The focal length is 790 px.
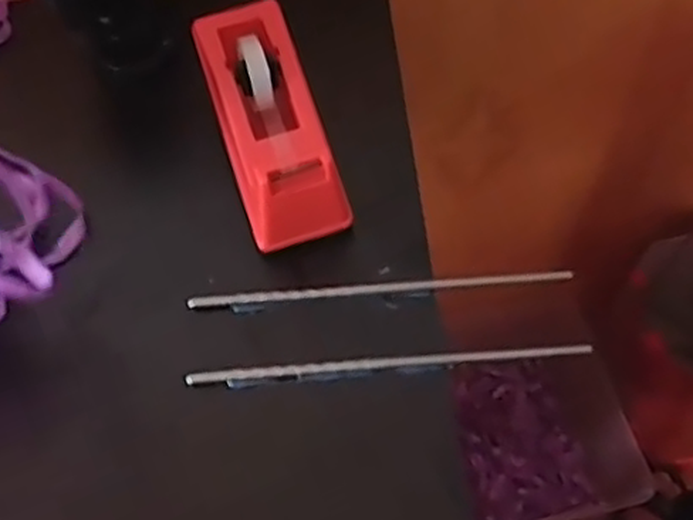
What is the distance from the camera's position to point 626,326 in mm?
1156

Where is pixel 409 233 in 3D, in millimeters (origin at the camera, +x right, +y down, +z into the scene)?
(39, -16, 495)

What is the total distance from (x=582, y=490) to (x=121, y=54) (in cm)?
91.5

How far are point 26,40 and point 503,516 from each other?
89.5 centimetres

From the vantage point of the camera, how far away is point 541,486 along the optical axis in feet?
3.779

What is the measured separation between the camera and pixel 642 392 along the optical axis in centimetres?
116.9

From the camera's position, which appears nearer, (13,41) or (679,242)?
(13,41)

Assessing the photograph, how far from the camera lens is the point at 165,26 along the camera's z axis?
1.891 ft

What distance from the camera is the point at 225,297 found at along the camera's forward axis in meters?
0.473

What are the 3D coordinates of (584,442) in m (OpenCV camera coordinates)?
(0.341, 0.262, 1.157)

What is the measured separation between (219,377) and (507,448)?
794 millimetres

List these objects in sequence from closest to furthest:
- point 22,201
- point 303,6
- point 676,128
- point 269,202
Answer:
point 269,202 → point 22,201 → point 303,6 → point 676,128

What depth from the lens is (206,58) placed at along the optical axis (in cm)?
49.6

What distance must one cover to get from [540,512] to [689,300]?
37.0 cm

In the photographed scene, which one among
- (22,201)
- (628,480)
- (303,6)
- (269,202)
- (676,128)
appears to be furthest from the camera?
(628,480)

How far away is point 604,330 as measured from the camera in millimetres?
1173

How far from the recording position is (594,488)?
3.817 feet

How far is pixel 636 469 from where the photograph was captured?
1088mm

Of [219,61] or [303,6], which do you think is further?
[303,6]

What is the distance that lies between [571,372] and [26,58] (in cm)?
82.1

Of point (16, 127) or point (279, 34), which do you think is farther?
point (16, 127)

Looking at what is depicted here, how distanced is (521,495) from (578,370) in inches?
8.08

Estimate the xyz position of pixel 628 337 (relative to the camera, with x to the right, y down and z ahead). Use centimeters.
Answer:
(40.4, 11.1, 116.0)
